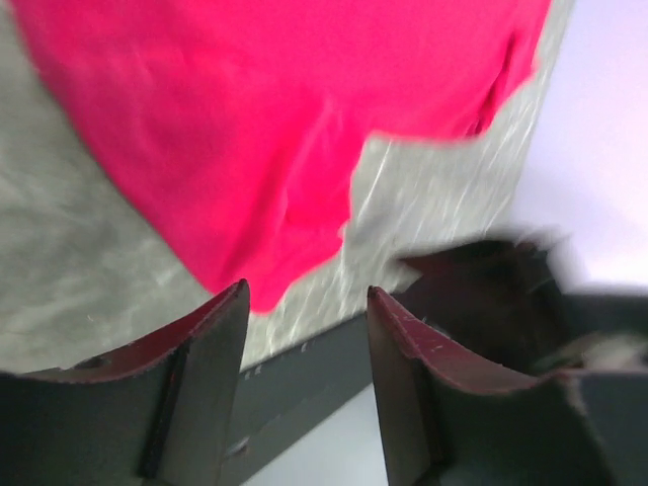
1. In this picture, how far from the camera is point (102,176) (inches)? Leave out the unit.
7.0
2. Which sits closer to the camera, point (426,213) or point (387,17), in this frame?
point (387,17)
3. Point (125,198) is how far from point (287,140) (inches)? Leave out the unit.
4.0
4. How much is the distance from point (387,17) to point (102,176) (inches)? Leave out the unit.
8.7
